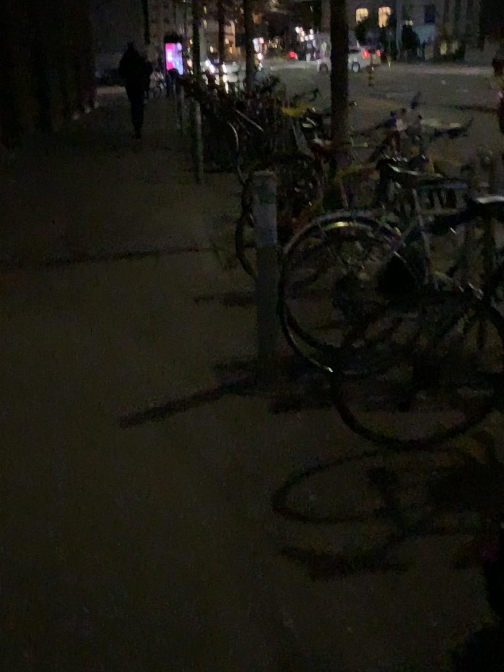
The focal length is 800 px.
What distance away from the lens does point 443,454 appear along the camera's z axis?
3018 millimetres

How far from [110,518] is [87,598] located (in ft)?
1.32

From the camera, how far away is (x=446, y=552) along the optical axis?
2.42 metres

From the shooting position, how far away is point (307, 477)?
2861mm

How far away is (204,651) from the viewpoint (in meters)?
2.02

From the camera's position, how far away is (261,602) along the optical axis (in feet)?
7.22

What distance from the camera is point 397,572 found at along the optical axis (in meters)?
2.34

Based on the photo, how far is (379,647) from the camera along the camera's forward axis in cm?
205

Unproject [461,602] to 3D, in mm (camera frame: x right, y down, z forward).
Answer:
(568, 721, 2208)

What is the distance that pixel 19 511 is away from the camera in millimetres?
2615

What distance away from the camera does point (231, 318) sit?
456 cm

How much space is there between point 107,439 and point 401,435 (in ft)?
3.77

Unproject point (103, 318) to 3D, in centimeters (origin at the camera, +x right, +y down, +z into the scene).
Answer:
(-85, -10, 452)

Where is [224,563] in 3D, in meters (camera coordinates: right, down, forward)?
(-0.08, 0.67, 2.36)
